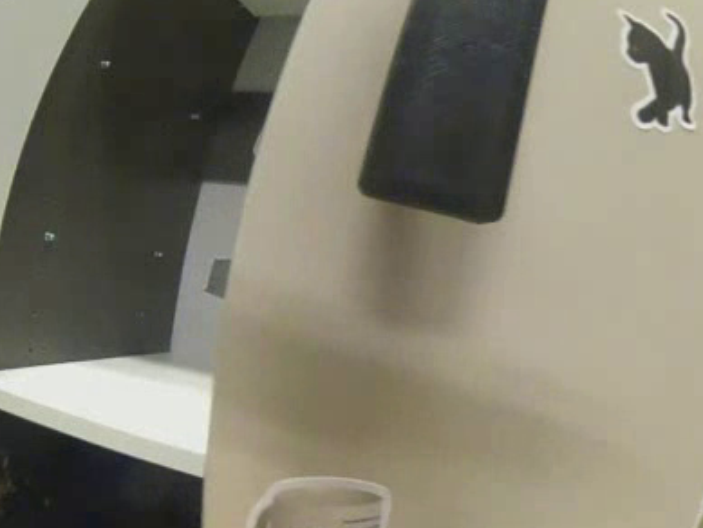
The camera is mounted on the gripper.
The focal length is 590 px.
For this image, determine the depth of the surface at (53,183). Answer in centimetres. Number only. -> 40.5
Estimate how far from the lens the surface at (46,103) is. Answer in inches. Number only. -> 14.8
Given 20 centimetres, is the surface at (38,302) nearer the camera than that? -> No.
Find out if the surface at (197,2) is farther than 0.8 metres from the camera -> No.
